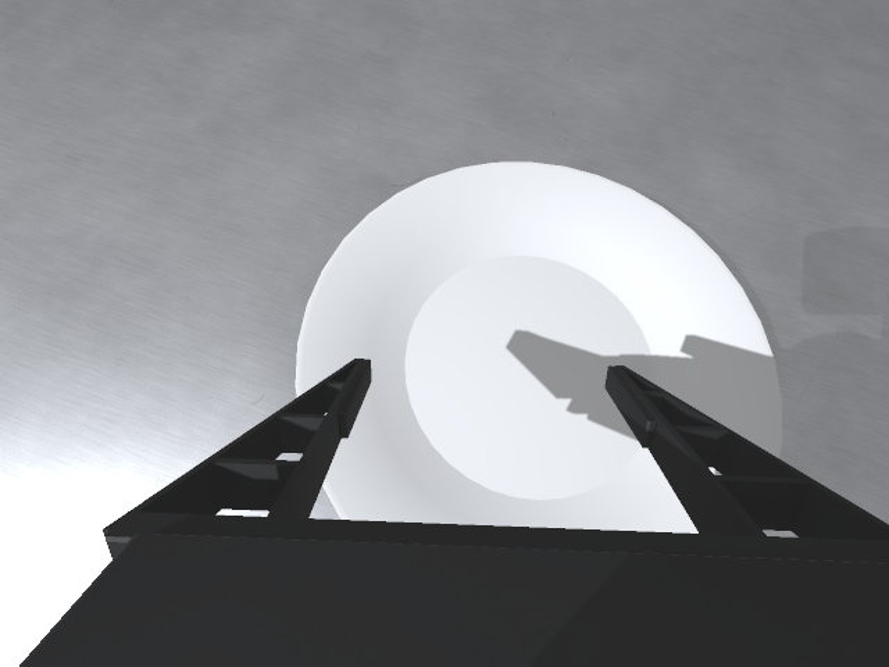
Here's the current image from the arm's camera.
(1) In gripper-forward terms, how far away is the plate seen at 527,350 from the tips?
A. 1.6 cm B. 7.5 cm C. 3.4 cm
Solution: B. 7.5 cm
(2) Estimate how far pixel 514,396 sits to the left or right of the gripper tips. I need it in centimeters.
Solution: right: 1.8 cm
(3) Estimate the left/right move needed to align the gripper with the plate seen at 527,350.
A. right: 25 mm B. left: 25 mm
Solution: A. right: 25 mm
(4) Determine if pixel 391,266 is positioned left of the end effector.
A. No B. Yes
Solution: B. Yes
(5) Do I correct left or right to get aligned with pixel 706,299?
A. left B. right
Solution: B. right
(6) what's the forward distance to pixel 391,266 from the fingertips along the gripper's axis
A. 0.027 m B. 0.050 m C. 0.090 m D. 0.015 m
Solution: C. 0.090 m
